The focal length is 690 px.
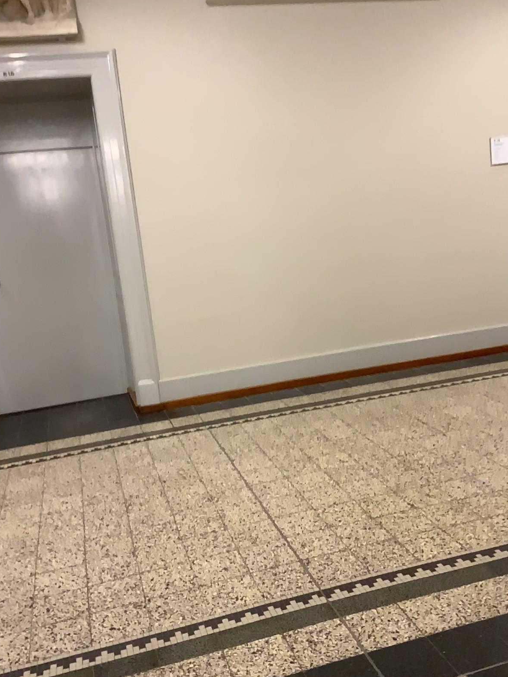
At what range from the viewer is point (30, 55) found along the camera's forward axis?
172 inches

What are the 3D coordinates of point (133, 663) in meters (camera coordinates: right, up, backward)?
(-0.37, -1.01, -2.16)

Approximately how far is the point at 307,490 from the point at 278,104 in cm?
294

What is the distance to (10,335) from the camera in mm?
4971

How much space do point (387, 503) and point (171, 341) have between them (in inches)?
93.1

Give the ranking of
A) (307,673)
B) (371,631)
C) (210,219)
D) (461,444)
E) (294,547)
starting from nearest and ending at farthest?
(307,673), (371,631), (294,547), (461,444), (210,219)

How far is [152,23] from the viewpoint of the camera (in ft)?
15.1

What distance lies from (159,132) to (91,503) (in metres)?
2.62

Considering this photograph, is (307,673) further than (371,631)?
No

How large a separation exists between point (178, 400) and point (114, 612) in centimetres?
257

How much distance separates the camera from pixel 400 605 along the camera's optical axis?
228 cm

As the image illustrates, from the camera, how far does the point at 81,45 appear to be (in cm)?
449

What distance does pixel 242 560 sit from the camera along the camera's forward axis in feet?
8.81

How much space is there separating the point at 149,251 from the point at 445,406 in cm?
225

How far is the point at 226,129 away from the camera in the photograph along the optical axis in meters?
4.87

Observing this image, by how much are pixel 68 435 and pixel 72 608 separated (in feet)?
6.87

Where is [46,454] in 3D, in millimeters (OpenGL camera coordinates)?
(-1256, -702, -4181)

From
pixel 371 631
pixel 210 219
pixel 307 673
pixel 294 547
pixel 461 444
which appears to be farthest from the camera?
pixel 210 219

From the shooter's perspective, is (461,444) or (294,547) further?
(461,444)

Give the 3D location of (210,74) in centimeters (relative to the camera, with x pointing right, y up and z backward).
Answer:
(-30, 185, -478)

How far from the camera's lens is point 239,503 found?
3218mm

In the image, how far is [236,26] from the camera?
15.7 feet

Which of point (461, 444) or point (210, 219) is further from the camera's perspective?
point (210, 219)
